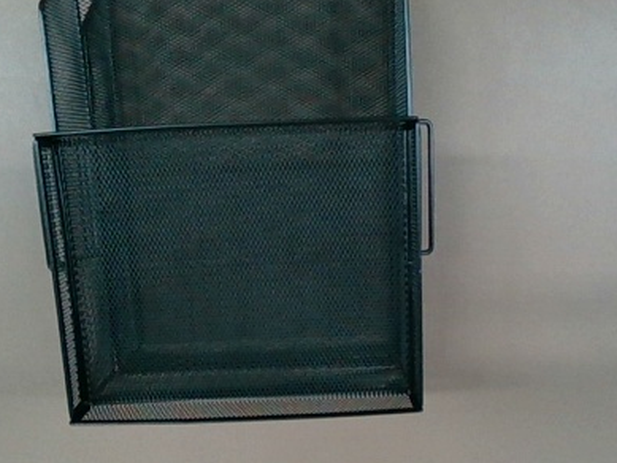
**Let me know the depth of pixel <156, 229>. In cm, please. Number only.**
54.5

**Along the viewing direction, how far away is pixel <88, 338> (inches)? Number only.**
17.8

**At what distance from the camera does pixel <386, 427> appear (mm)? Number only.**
576

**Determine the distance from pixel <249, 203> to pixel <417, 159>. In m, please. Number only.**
0.183

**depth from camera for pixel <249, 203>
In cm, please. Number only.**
54.3

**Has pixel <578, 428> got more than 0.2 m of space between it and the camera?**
yes

